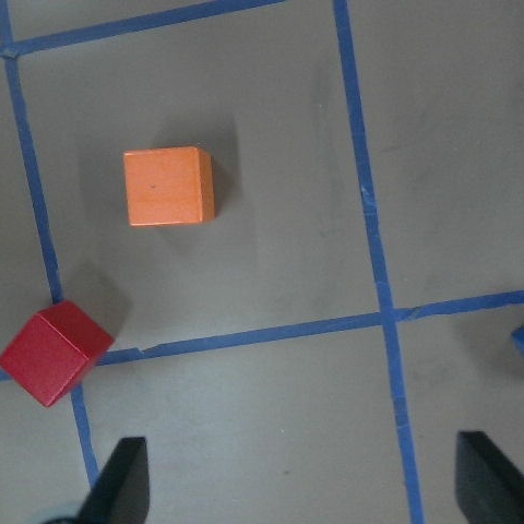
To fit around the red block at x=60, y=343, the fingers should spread 6.4 centimetres.
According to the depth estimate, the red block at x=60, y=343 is 34.2 centimetres from the camera.
